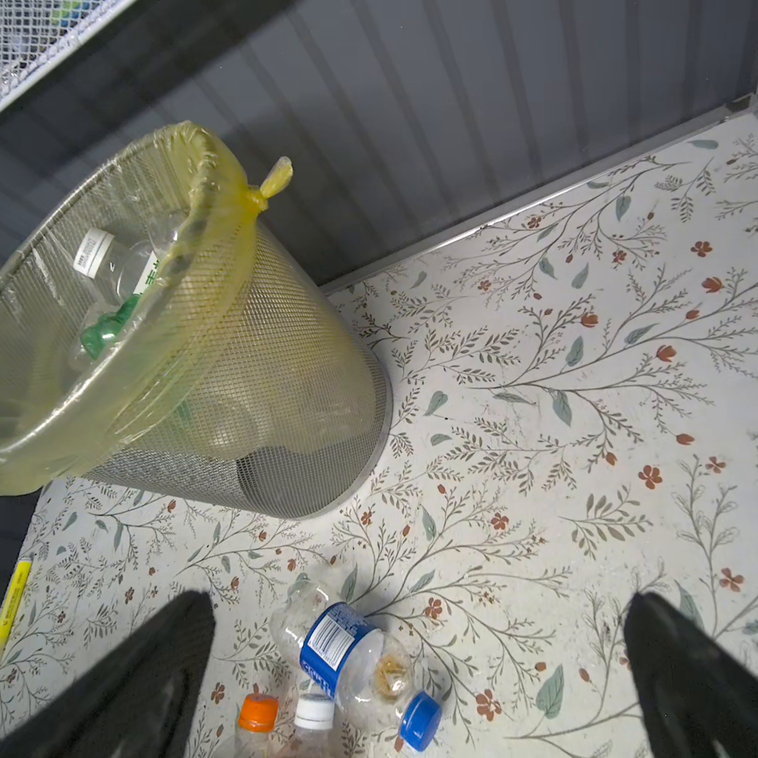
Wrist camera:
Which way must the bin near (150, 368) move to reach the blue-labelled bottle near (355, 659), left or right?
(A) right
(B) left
(A)
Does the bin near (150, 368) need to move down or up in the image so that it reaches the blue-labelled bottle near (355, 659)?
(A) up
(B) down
(B)
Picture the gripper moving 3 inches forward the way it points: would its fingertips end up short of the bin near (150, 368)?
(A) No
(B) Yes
(B)
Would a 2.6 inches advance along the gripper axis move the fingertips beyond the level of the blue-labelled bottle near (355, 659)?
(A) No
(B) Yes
(A)
